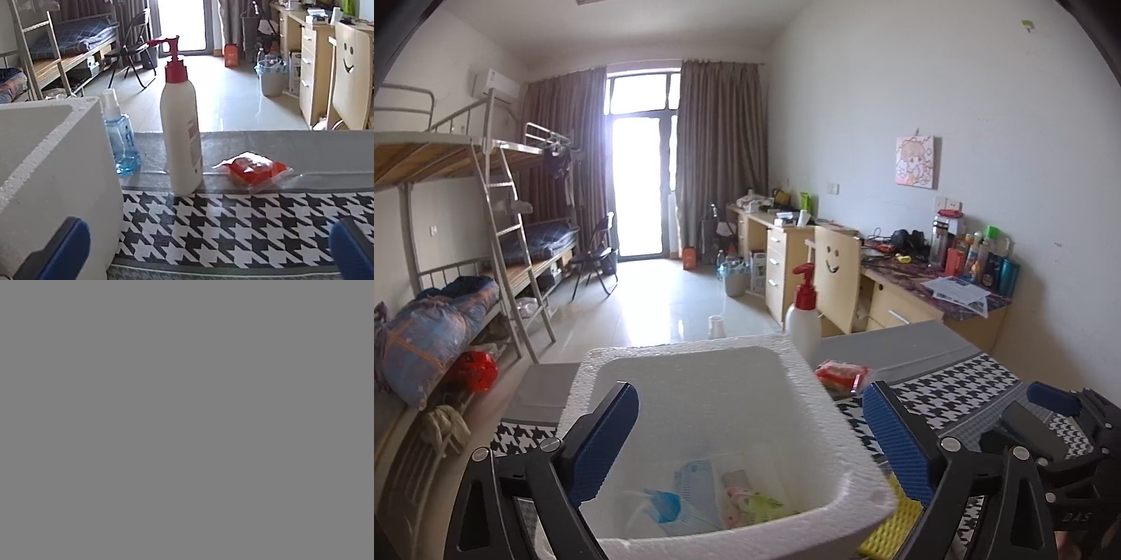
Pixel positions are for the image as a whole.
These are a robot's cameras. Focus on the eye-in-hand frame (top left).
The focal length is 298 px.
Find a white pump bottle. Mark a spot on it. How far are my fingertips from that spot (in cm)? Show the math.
Where the fingertips would meet: at (212, 218), depth: about 12.9 cm
White pump bottle: at (182, 136), depth: about 33.7 cm
Ahead = object depth - fingertip depth = 33.7 - 12.9 = 20.8 cm
Right of the fingertips: about -3.2 cm
Down from the fingertips: about -3.7 cm
Distance = sqrt(ahead^2 + right^2 + down^2) = sqrt(20.8^2 + (-3.2)^2 + (-3.7)^2) = 21.4 cm
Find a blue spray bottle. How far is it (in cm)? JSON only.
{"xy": [122, 141], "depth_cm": 40.3}
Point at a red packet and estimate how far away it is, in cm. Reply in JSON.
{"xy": [255, 170], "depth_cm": 37.8}
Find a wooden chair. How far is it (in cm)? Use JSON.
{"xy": [351, 73], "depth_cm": 102.3}
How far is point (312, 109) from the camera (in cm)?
183.4
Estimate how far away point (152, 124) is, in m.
2.224
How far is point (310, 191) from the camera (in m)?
0.367
